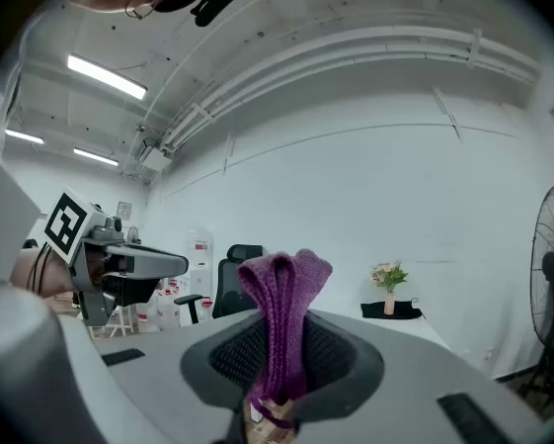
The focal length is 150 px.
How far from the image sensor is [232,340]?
0.067 metres

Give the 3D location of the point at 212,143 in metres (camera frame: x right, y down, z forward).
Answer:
(-1.103, -1.339, 2.353)

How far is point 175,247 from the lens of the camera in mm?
2358

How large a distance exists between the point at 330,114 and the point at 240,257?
5.505 ft

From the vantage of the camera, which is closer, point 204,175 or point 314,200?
point 314,200

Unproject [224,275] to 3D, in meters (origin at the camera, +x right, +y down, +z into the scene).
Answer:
(-0.487, 0.483, 1.294)

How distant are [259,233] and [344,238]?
2.570 ft

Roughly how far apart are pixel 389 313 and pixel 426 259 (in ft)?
1.461

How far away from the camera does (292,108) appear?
1591 mm

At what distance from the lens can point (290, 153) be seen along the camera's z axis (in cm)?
144.4

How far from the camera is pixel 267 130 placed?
1717 mm

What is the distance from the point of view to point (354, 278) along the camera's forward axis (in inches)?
36.56

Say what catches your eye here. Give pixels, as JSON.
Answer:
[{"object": "cloth", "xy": [281, 292]}]

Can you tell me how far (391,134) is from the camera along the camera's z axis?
965 mm

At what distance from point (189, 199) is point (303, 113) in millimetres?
2142

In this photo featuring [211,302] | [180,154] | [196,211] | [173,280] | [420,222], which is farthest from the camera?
[180,154]

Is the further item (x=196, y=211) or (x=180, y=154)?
(x=180, y=154)

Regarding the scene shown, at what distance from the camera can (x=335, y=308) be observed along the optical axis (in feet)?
3.105
